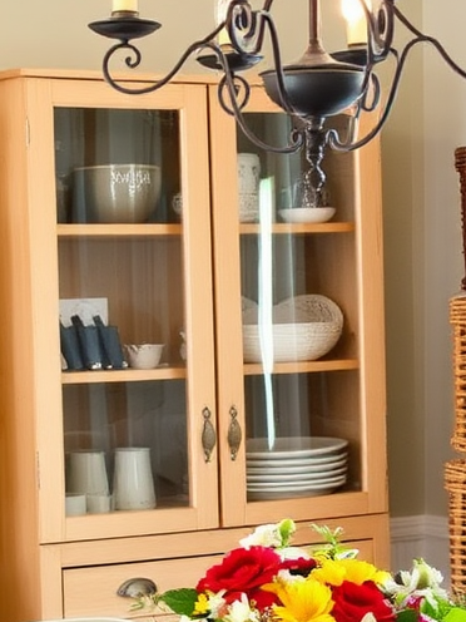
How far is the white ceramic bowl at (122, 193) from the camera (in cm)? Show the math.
Opposite edges: (71, 193), (161, 193)
Real span ≈ 19.9 cm
Span in the image = 161 − 71 = 90 px
Focal length ≈ 2090 px
Distance = focal length × real span ÷ span in the image = 2090 × 19.9 ÷ 90 = 462.1 cm
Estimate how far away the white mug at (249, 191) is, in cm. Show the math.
Opposite edges: (248, 152), (248, 222)
Real span ≈ 16.0 cm
Span in the image = 222 − 152 = 70 px
Distance = focal length × real span ÷ span in the image = 2090 × 16.0 ÷ 70 = 477.7 cm
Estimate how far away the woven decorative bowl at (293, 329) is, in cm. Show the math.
Opposite edges: (242, 332), (344, 325)
Real span ≈ 23.9 cm
Span in the image = √((344 − 242)² + (332 − 325)²) = 102 px
Distance = focal length × real span ÷ span in the image = 2090 × 23.9 ÷ 102 = 489.7 cm
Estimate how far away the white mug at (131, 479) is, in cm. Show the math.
Opposite edges: (134, 447), (134, 511)
Real span ≈ 14.3 cm
Span in the image = 511 − 447 = 64 px
Distance = focal length × real span ÷ span in the image = 2090 × 14.3 ÷ 64 = 467.0 cm
